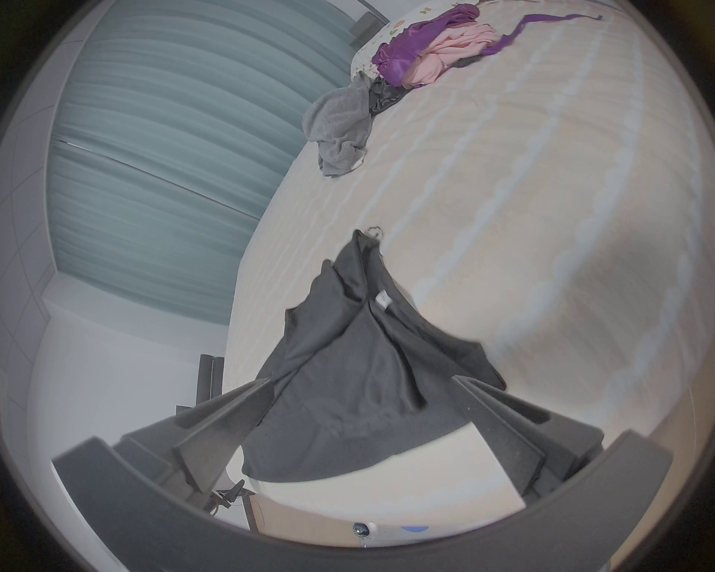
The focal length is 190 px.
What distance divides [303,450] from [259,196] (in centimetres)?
169.4

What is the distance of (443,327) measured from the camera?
0.144m

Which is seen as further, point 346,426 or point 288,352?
point 288,352

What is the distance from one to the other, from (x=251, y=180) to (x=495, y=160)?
1663mm

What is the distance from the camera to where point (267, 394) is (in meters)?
0.081

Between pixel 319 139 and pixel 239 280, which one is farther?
pixel 239 280

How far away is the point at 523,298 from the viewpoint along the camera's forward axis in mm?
105

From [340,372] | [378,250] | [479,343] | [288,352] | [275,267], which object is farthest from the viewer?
[275,267]

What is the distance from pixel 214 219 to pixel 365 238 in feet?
5.929

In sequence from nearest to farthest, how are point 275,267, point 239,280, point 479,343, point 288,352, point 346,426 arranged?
point 479,343 < point 346,426 < point 288,352 < point 275,267 < point 239,280

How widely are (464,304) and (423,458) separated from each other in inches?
4.88

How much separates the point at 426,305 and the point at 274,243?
0.603 meters

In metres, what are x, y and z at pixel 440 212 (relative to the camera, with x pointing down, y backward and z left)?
(-0.073, -0.174, -0.082)

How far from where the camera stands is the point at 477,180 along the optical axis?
150mm

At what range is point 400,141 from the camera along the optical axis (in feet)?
0.834

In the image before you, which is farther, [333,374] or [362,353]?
[333,374]

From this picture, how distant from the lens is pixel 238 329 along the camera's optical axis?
72.7 centimetres

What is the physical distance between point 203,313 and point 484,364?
116.14 inches

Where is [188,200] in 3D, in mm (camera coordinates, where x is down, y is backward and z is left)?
(-719, -1206, 1406)

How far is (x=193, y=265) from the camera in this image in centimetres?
163.7

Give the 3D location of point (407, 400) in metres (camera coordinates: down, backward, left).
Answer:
(0.083, -0.127, -0.037)

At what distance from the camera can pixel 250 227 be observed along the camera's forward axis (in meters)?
1.565

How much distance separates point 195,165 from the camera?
1.045 m
